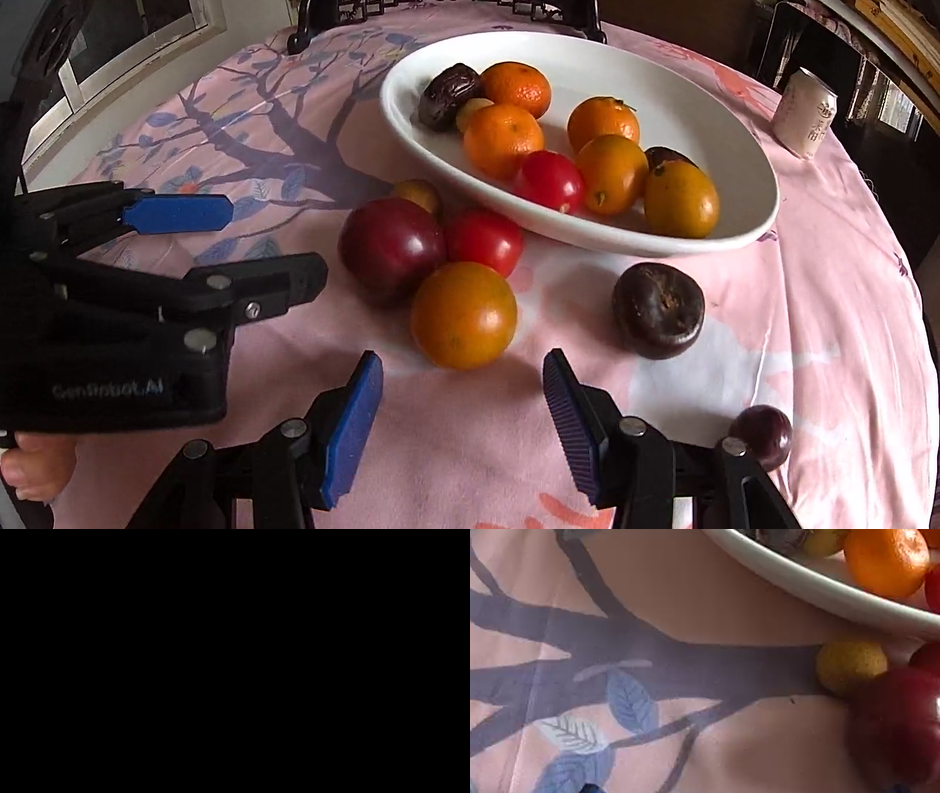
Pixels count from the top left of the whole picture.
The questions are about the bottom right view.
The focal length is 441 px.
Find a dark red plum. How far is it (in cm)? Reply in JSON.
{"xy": [905, 724], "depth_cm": 12.3}
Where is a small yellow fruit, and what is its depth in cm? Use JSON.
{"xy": [849, 666], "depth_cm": 15.0}
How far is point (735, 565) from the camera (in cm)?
19.8
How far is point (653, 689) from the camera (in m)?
0.157
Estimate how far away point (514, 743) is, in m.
0.138
